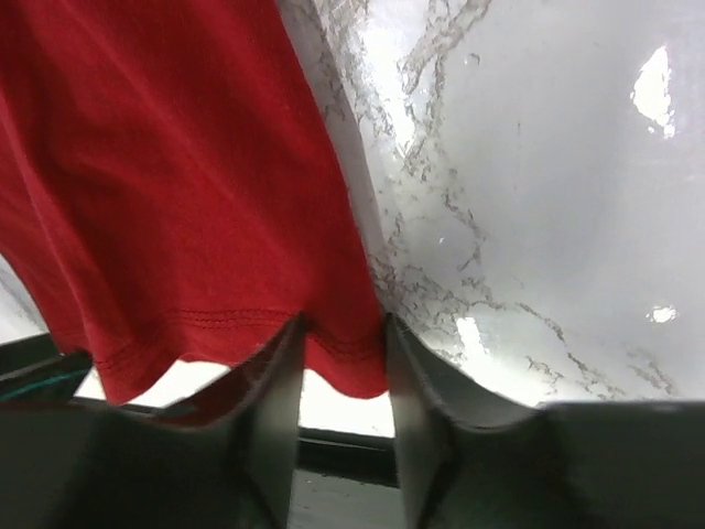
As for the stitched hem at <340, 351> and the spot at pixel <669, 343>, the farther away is the stitched hem at <340, 351>.
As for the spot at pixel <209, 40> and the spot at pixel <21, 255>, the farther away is the spot at pixel <21, 255>.
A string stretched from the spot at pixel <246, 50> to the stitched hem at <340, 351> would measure 9.7 centimetres.
